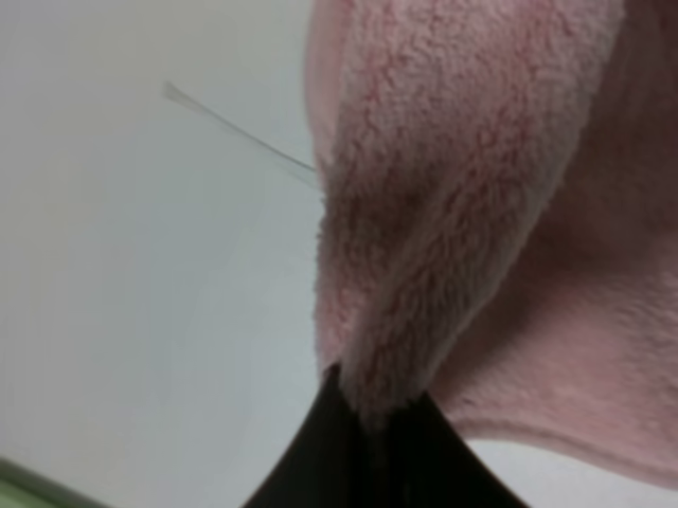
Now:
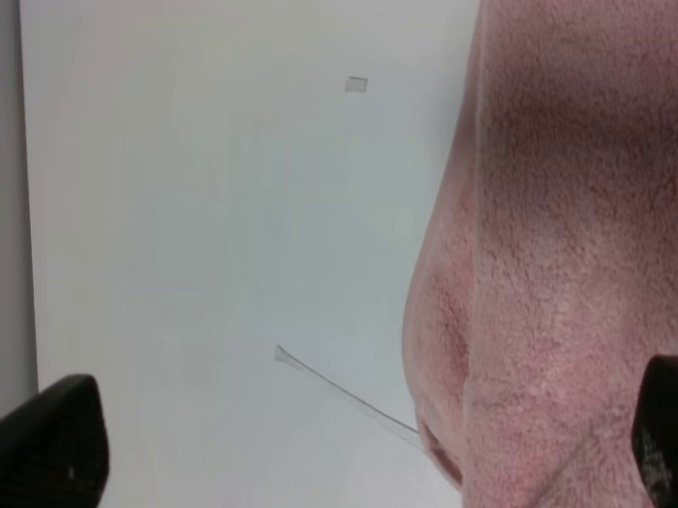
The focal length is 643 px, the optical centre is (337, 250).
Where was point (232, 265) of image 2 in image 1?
out of view
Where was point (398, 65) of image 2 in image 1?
out of view
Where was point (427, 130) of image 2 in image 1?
out of view
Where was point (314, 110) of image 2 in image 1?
out of view
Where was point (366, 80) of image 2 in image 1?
out of view
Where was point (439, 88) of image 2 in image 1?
out of view
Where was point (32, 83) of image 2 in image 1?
out of view
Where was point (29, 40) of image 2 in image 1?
out of view
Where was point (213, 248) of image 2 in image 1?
out of view
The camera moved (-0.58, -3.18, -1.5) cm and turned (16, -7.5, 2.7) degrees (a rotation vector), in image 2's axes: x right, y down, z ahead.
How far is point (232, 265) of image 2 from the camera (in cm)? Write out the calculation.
Match in image 1: out of view, so can't triangulate
Estimated depth ~ 26.7 cm
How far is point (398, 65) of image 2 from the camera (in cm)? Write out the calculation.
Match in image 1: out of view, so can't triangulate
Estimated depth ~ 21.3 cm
